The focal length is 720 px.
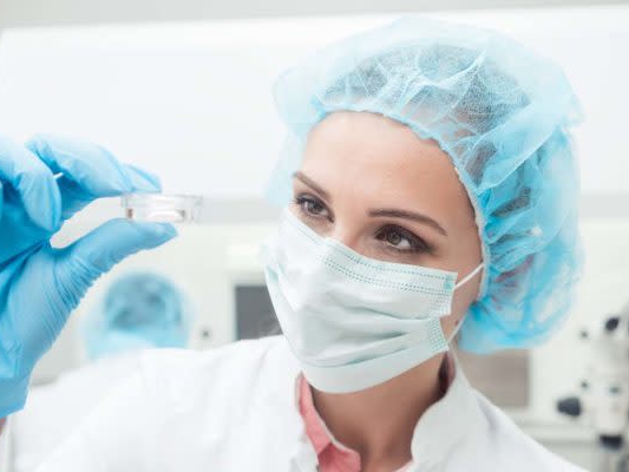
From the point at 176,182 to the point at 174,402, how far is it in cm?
59

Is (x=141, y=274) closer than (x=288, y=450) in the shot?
No

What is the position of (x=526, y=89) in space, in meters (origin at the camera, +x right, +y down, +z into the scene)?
(0.33, -0.23, 1.12)

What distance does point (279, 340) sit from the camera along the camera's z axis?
1.34 meters

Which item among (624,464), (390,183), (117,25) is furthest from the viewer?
(624,464)

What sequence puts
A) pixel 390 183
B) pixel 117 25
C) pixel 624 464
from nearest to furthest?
pixel 390 183, pixel 117 25, pixel 624 464

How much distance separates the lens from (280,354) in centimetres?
130

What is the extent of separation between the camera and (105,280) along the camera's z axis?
3060 mm

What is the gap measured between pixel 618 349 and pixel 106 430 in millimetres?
1999

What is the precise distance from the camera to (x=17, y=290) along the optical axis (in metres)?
1.04

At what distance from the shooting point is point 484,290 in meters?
1.24

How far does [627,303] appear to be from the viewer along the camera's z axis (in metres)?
2.80

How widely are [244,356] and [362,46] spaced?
583 millimetres

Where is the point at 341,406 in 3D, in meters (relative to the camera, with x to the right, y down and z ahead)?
(0.05, 0.29, 1.23)

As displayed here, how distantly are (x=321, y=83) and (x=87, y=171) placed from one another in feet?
1.27

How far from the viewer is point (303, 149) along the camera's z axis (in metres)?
1.23

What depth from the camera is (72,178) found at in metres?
1.05

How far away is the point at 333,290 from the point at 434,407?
1.03 feet

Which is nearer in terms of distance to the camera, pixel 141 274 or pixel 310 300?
pixel 310 300

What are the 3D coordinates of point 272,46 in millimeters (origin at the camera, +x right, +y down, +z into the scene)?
(-95, -424, 1623)

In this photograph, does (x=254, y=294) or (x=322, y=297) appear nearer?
(x=322, y=297)

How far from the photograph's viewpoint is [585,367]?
8.93 ft

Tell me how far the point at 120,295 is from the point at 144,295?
91 mm
